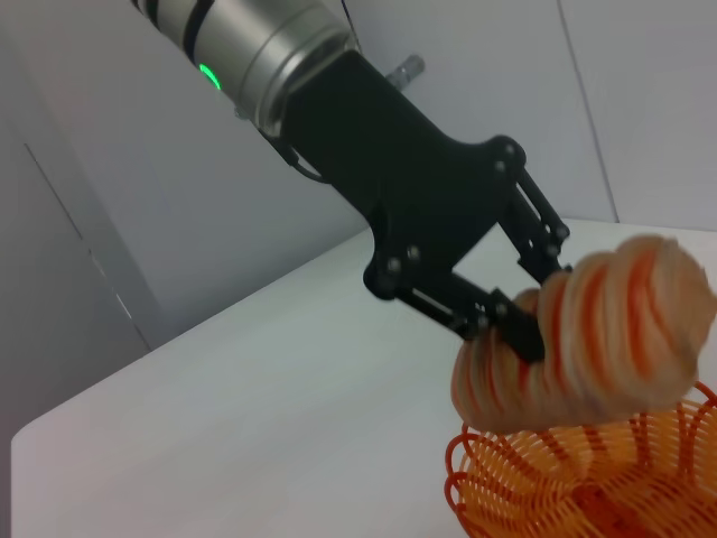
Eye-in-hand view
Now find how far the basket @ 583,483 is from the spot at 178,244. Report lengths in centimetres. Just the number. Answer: 75.2
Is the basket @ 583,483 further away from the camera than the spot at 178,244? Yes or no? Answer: no
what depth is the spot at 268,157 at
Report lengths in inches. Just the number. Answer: 39.9
